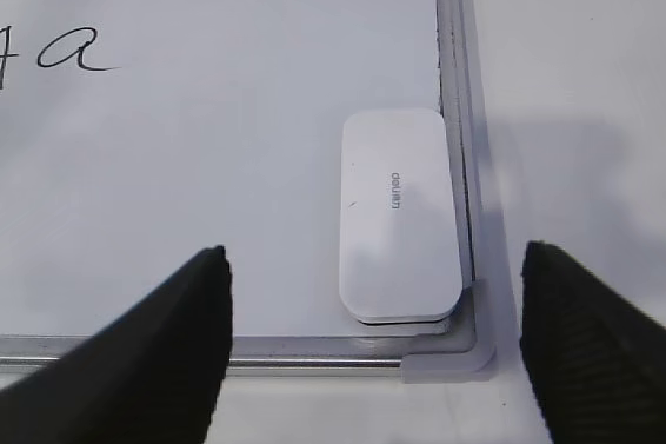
Q1. How far to the left or right of where the gripper is pointing is the white eraser at (401, 276) (cm)?
A1. Right 1.7 cm.

Q2. Along the approach vector, what's the offset from the TCP to the white eraser at (401, 276)?
a. 9.1 cm b. 14.2 cm
A2. b. 14.2 cm

